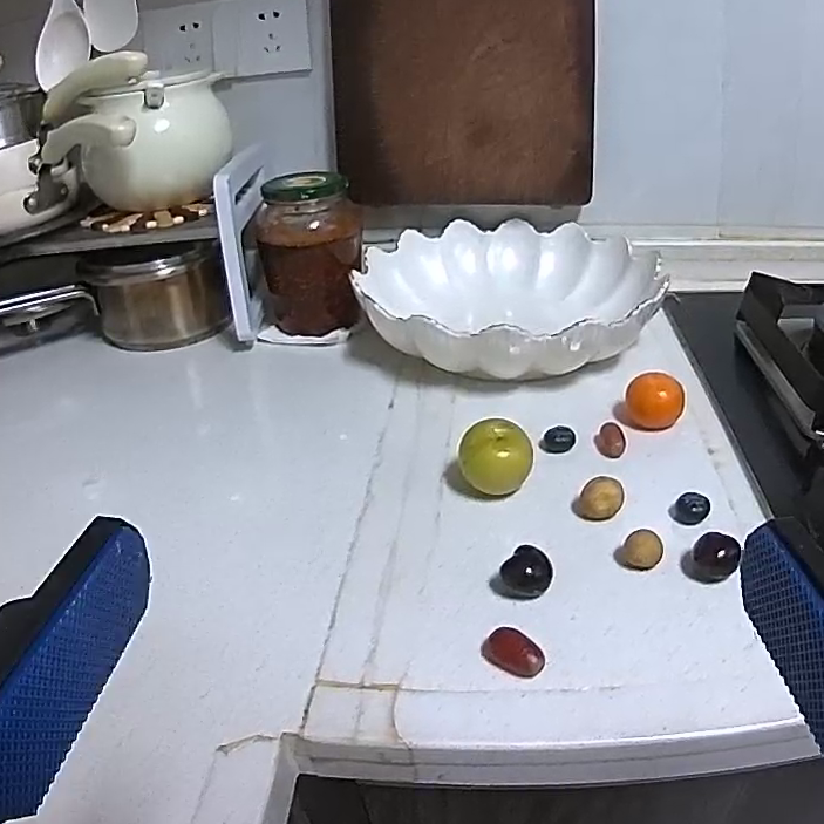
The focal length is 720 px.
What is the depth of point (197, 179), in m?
0.662
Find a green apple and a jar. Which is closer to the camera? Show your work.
Green apple: pixel (494, 455), depth ≈ 43.8 cm
Jar: pixel (310, 271), depth ≈ 65.8 cm
Depths: 43.8 < 65.8
Closer to the camera: green apple
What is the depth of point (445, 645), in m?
0.342
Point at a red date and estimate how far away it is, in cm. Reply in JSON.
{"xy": [512, 652], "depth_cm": 32.2}
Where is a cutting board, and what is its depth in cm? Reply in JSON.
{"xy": [462, 24], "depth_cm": 68.3}
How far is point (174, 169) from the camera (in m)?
0.639
